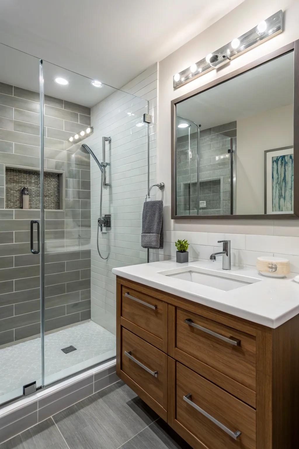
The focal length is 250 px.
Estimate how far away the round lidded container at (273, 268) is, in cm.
129.1
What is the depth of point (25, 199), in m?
2.150
